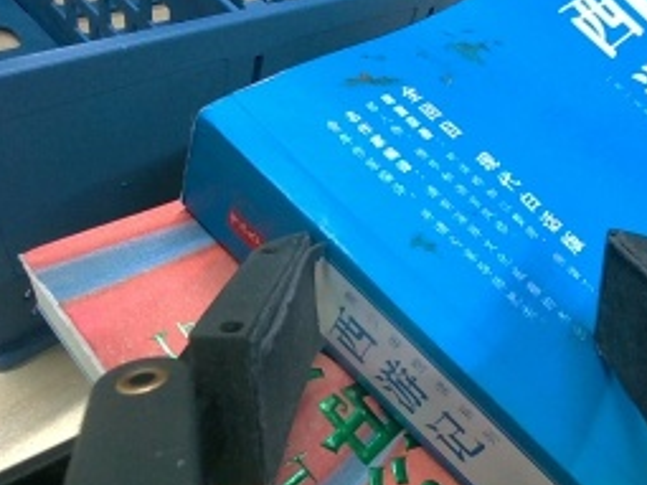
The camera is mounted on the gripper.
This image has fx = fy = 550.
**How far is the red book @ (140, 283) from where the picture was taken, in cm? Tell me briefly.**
The distance between the lens and the red book @ (140, 283) is 11.1 centimetres.

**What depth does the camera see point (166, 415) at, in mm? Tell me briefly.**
In camera coordinates, point (166, 415) has a depth of 60 millimetres.

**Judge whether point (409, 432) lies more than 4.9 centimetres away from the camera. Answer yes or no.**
yes

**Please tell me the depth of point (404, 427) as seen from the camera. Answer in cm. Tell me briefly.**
The range from the camera to point (404, 427) is 11.6 centimetres.

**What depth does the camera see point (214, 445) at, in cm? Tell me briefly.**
In this image, the depth of point (214, 445) is roughly 7.1 centimetres.

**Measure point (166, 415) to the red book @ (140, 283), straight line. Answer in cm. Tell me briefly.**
The distance from point (166, 415) to the red book @ (140, 283) is 5.6 centimetres.

